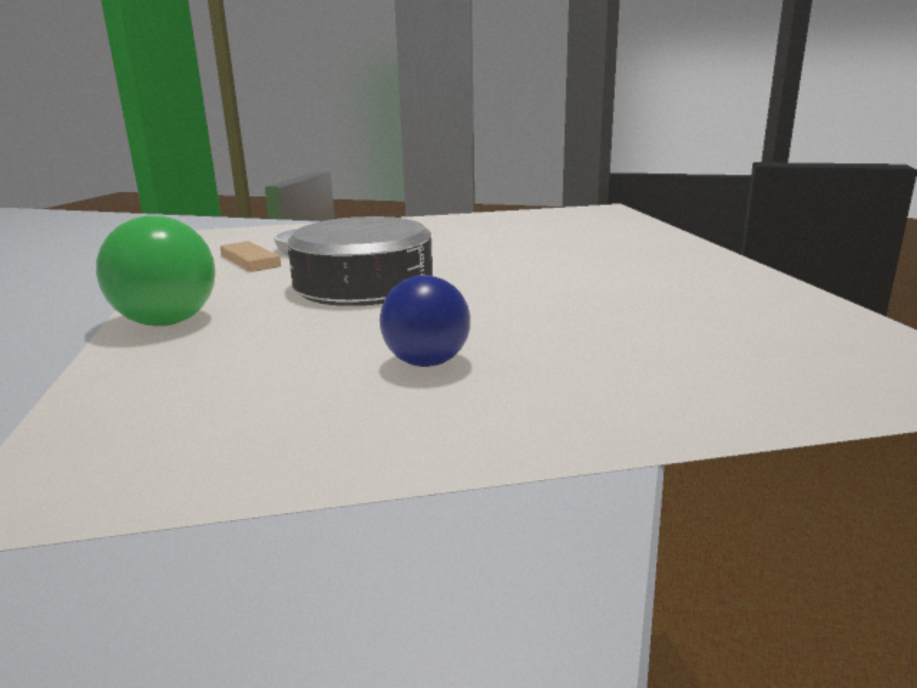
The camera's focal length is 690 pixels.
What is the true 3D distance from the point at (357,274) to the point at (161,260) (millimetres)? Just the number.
98

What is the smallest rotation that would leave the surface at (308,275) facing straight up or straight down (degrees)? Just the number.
90

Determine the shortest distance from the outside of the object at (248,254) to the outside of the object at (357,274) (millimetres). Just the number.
37

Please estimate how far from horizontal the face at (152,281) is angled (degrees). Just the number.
86

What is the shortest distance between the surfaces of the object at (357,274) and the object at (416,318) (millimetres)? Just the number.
67

